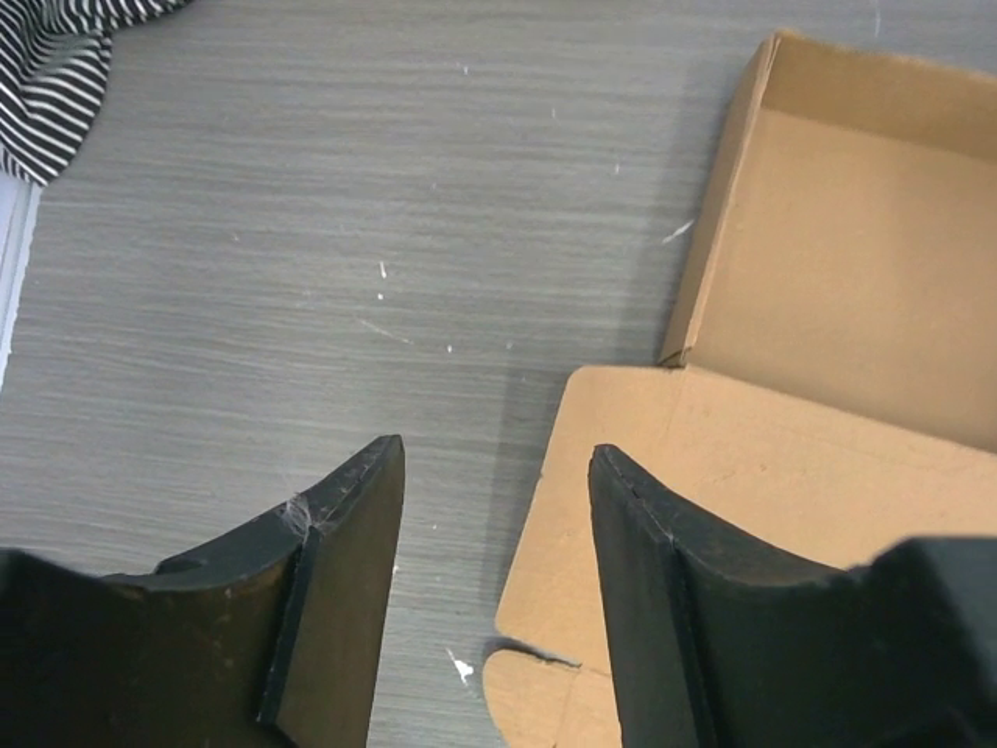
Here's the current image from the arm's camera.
How far forward is the cardboard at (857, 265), measured from the fingertips along where the gripper points, in centimetres? Return JSON. Answer: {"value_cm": 20}
In the photo, does the cardboard appear to the left of the hand? Return JSON. Answer: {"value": false}
